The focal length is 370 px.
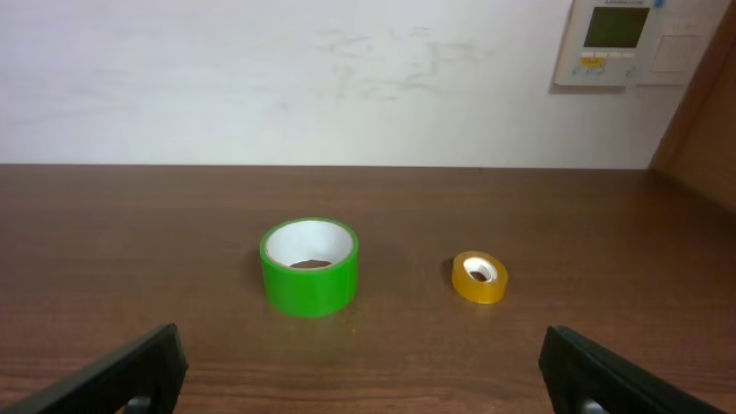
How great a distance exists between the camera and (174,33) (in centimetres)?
52.9

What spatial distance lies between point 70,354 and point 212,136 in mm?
386

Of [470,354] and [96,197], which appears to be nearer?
[470,354]

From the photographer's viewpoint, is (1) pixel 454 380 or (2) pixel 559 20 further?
(2) pixel 559 20

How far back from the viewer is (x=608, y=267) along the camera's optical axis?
40.7cm

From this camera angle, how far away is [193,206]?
1.642ft

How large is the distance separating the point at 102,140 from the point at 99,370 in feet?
2.161

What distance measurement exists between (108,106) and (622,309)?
0.721 m

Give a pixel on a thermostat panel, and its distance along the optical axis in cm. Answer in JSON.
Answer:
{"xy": [622, 41], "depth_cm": 55.4}

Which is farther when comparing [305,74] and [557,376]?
[305,74]

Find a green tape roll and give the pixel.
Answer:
(309, 267)

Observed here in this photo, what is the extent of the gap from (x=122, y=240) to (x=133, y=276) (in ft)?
0.253

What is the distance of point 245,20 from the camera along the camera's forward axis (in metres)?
0.526

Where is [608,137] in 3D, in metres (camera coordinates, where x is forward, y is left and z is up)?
(0.636, -0.420, 0.118)

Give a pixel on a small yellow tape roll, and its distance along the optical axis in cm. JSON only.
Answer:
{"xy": [480, 277], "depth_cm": 37.9}

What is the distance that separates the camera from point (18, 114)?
0.568 meters

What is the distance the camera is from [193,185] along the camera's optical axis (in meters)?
0.556

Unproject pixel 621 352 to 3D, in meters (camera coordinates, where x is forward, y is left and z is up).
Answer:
(0.306, -0.213, -0.121)

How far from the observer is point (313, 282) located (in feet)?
1.023

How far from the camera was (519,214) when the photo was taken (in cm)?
50.5
